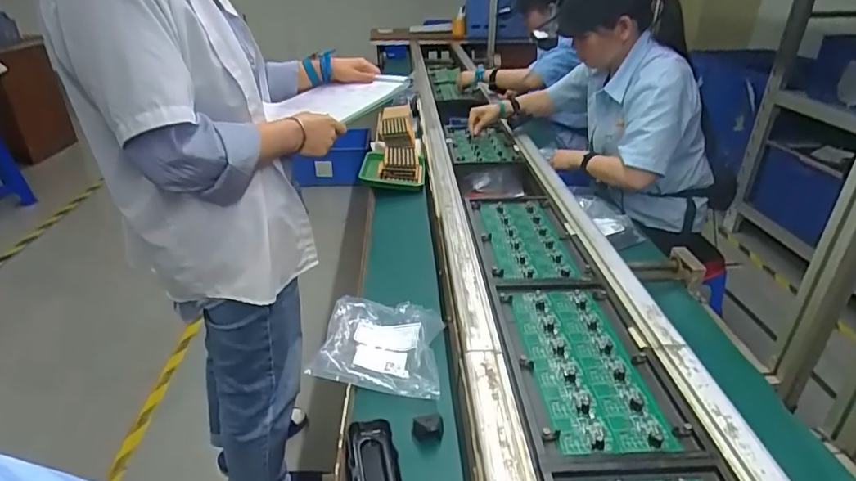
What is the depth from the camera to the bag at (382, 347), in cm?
74.9
